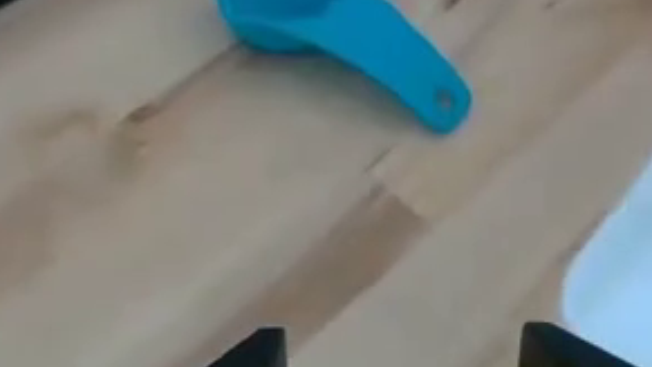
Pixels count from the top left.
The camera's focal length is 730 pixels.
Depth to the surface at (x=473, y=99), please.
14.2 in
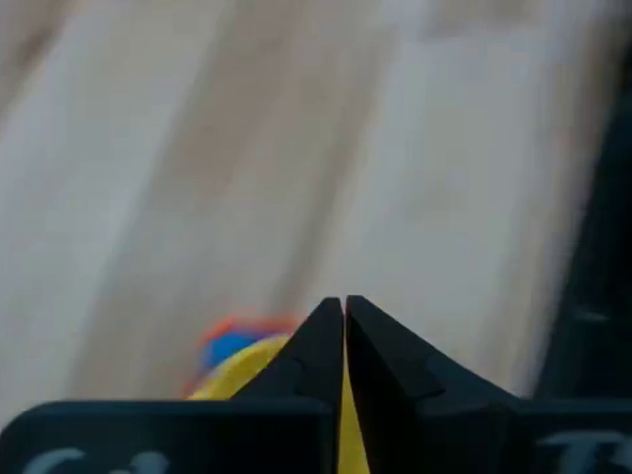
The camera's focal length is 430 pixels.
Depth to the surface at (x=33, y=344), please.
8.9 in
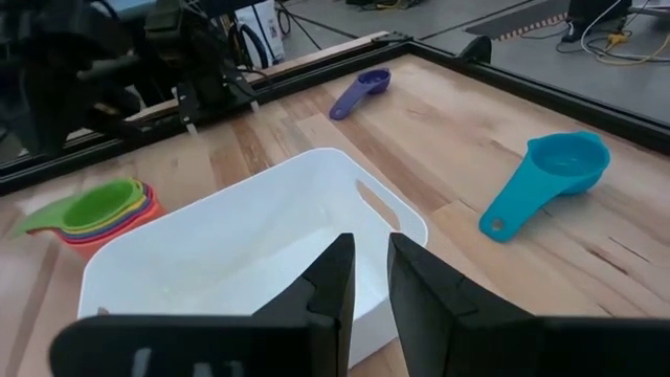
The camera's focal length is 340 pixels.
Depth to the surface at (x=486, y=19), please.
135.7 in
